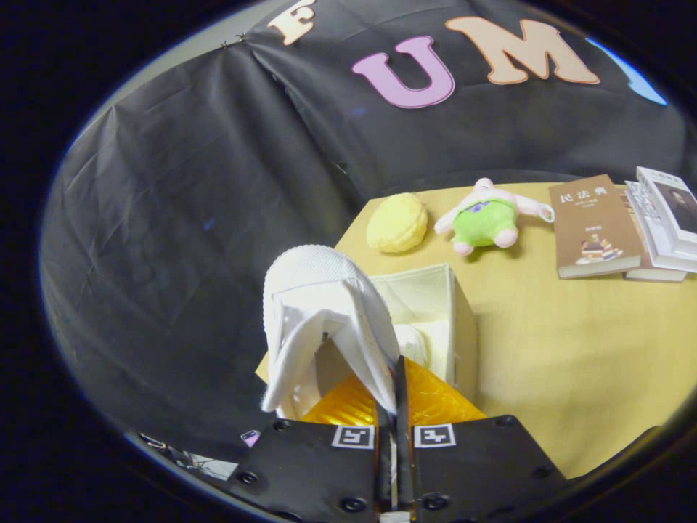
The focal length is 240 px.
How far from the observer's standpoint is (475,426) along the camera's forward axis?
0.178 feet

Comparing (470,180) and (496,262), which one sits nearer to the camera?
(496,262)

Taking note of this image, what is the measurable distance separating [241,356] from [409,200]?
82.2 centimetres

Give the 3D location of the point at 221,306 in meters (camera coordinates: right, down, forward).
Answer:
(-0.453, 0.168, 0.734)

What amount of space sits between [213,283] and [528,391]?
2.893 ft

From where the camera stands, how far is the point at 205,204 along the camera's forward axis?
2.234 ft

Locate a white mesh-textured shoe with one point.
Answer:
[319,319]

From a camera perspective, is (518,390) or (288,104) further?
(288,104)

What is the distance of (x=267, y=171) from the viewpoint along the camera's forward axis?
79.6 centimetres

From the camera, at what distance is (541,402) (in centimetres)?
18.7

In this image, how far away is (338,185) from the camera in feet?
3.26

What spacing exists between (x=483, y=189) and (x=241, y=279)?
78.9cm

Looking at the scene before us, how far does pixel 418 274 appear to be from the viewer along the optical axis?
0.919ft

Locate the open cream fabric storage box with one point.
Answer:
(443, 319)

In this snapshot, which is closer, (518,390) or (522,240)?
(518,390)

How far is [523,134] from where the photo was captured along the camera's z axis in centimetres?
48.1

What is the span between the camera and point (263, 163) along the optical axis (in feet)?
2.56

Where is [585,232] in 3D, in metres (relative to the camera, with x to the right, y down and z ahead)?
(0.405, -0.068, 0.257)

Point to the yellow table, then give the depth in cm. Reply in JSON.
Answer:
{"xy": [577, 363], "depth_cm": 18.6}

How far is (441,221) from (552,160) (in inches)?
19.96
